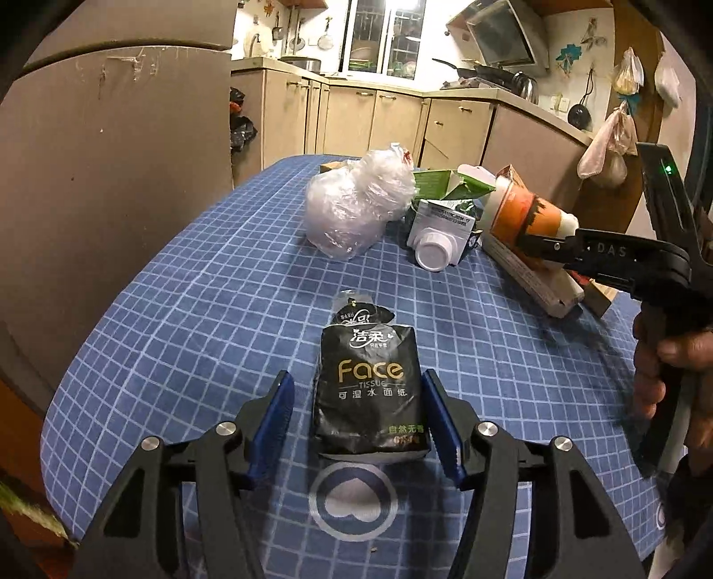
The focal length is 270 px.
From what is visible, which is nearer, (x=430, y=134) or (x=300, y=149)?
(x=300, y=149)

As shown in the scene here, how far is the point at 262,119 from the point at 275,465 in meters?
1.028

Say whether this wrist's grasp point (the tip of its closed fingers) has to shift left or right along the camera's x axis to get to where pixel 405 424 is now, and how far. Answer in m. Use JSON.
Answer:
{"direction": "right", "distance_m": 0.019}

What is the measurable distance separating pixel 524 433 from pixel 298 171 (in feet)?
1.307

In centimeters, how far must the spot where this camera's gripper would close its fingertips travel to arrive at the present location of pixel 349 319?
2.9

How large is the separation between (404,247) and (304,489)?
193 millimetres

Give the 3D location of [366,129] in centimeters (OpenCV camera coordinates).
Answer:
(9.2, -148.0, 201.6)

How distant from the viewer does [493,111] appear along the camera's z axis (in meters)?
0.705

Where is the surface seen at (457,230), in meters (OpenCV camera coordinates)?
(0.078, -0.054, 0.194)

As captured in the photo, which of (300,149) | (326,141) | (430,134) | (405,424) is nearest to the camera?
(405,424)

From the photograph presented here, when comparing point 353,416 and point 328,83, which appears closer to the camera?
point 353,416

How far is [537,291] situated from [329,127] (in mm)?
2411

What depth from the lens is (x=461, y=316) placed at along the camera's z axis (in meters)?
0.172

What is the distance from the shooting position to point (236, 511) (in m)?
0.046

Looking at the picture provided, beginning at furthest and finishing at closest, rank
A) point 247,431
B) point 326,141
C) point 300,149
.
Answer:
point 326,141 > point 300,149 > point 247,431

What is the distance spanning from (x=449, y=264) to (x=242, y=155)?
0.954 m

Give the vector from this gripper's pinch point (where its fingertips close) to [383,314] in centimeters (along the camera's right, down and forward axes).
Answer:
(1.5, -2.8, 1.6)

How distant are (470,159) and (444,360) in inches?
41.45

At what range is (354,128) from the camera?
201.7 centimetres

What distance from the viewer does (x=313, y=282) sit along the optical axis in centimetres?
18.2

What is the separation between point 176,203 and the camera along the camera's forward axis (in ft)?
1.260

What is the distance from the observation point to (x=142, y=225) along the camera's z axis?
31.1cm

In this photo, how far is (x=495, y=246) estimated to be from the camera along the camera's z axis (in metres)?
0.230

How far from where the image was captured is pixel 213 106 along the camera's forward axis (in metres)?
0.379

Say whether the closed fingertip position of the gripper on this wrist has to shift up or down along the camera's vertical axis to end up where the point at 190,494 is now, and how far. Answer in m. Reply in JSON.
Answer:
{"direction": "down", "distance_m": 0.046}

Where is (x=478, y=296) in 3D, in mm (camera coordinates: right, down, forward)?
(92, -4, 190)

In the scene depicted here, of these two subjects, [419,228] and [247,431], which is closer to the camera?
[247,431]
